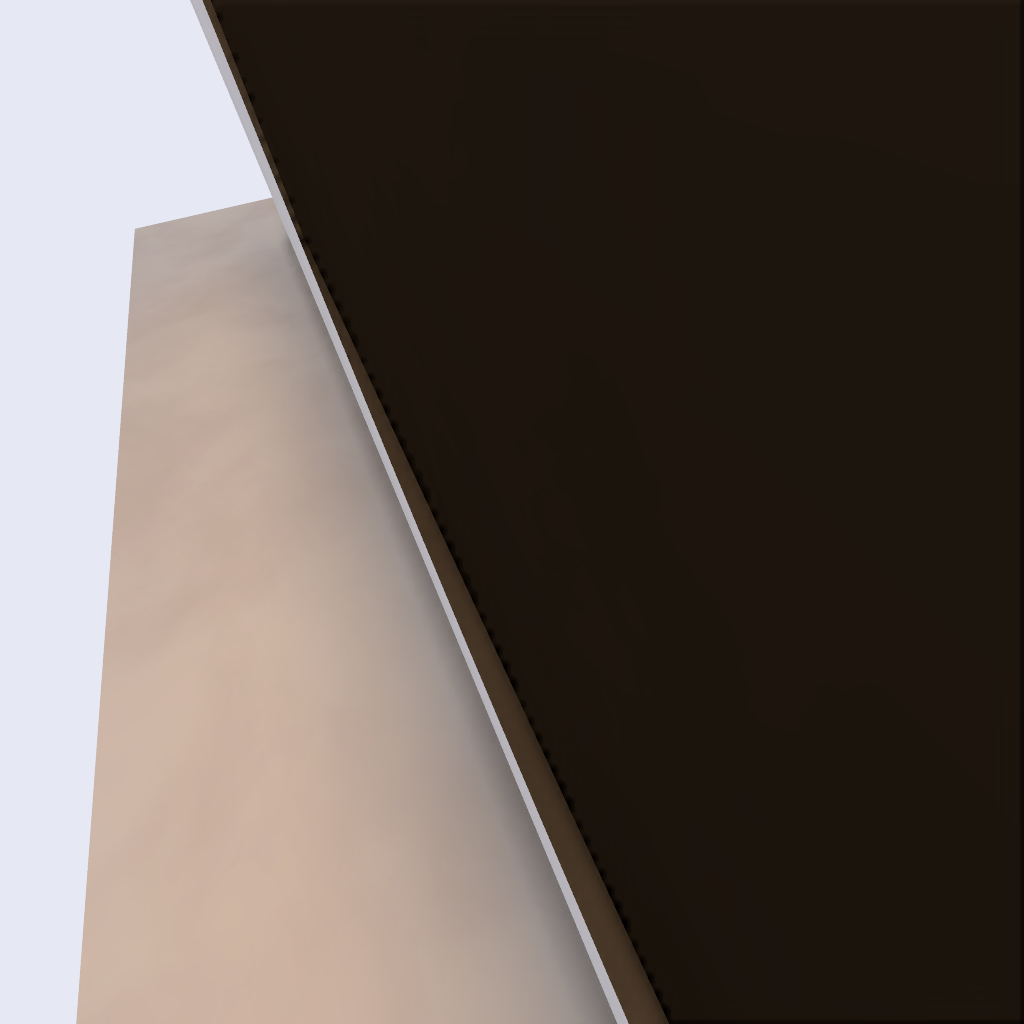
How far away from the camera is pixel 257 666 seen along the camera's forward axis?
75.2 centimetres

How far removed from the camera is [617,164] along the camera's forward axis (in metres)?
0.071

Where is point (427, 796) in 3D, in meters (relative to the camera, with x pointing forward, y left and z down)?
(0.630, 0.116, 0.389)

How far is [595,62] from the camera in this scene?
0.222 feet

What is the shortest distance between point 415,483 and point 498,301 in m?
0.850

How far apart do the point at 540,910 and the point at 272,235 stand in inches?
84.99

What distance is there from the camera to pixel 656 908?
0.293 metres

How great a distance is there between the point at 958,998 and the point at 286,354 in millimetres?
1481

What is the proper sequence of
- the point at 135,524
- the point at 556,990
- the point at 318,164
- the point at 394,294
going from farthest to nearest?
the point at 135,524 → the point at 556,990 → the point at 318,164 → the point at 394,294

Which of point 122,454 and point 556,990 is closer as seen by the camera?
point 556,990

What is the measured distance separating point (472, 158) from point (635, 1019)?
755 mm

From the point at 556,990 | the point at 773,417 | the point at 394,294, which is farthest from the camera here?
the point at 556,990

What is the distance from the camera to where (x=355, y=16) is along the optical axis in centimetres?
16.2

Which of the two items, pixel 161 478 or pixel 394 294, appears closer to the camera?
pixel 394 294

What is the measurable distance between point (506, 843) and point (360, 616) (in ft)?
1.337

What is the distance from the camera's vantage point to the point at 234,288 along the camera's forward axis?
1.517 metres

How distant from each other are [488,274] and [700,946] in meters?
0.309

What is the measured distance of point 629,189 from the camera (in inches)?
2.80

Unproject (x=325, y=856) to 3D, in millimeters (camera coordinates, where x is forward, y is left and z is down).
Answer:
(596, 242, 447)

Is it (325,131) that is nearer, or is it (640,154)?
(640,154)

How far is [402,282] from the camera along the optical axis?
271mm

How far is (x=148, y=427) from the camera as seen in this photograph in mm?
1124

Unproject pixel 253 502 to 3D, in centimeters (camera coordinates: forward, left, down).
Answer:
(96.2, 54.0, -2.0)
